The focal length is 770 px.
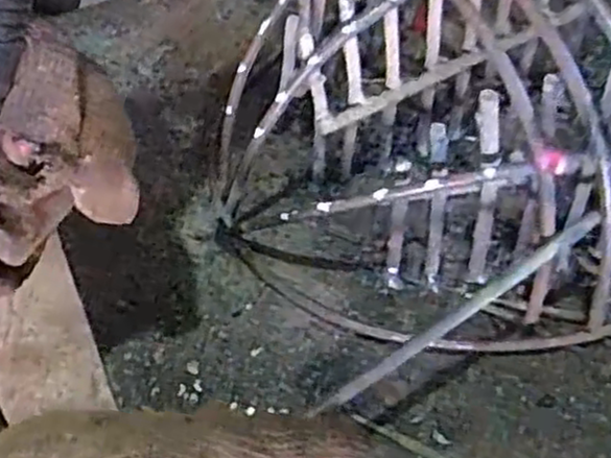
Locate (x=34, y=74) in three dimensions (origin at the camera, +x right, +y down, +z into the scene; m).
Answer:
(-0.081, -0.046, 0.224)

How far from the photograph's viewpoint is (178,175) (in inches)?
15.02

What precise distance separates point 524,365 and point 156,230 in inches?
6.73

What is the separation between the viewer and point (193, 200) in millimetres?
371

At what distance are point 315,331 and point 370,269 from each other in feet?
0.130

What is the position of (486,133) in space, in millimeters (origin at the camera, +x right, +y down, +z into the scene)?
(64, -35, 283)

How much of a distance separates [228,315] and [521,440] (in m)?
0.126

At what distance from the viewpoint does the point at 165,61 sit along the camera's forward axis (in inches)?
17.07

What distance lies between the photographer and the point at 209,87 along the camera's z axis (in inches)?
16.52

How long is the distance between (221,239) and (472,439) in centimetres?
13.9

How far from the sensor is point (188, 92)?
0.416 metres

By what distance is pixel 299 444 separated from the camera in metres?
0.221

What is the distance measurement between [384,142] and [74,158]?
0.575ft

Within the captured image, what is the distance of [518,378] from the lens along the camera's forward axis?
12.28 inches

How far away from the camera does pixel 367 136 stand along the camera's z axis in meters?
0.367

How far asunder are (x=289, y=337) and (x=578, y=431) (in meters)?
0.115

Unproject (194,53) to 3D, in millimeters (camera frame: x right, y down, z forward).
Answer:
(-64, -101, 438)

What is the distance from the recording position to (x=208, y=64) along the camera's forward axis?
0.432 m
